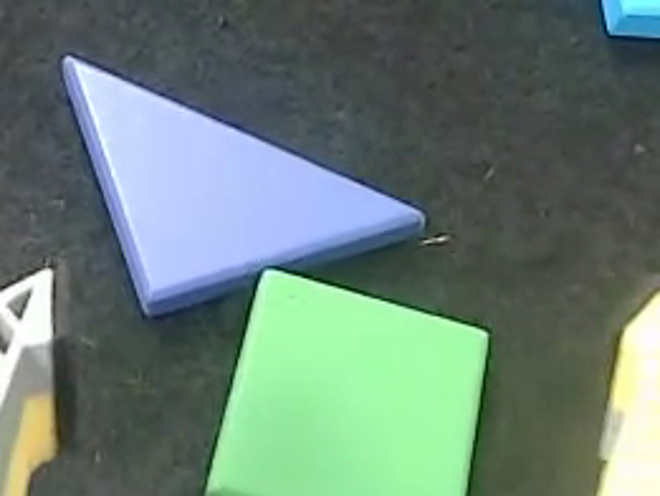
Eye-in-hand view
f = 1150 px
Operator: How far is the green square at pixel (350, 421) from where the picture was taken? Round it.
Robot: Roughly 17 centimeters
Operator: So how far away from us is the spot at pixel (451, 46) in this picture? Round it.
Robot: Roughly 21 centimeters
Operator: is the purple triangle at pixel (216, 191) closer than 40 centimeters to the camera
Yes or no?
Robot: Yes
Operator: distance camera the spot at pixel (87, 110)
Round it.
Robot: Roughly 19 centimeters
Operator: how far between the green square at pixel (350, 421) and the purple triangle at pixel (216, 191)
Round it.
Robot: Roughly 4 centimeters
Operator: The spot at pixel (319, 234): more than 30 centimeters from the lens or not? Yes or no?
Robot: No
